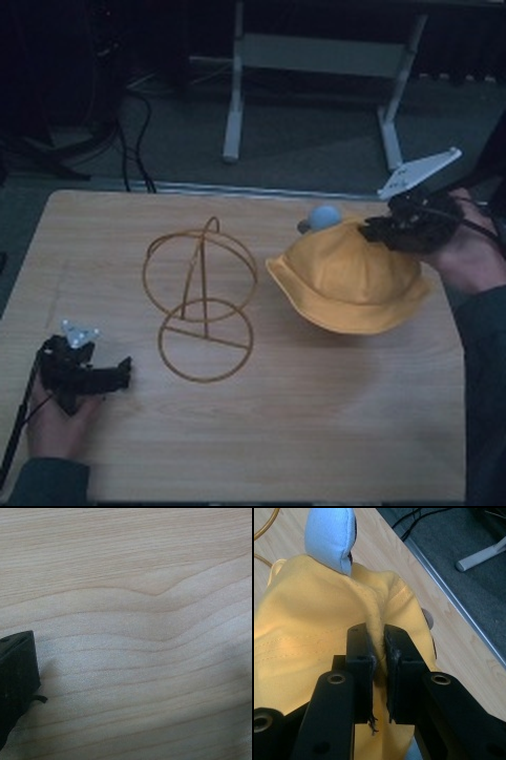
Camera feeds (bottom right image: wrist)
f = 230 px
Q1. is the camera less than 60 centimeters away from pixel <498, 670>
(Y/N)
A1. Y

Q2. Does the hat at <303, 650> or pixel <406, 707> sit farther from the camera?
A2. hat at <303, 650>

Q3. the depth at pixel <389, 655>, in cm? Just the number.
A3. 9.2

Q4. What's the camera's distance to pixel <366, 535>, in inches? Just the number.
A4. 18.5

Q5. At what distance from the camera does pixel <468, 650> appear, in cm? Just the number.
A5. 45.4

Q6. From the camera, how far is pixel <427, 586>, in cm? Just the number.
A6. 47.6

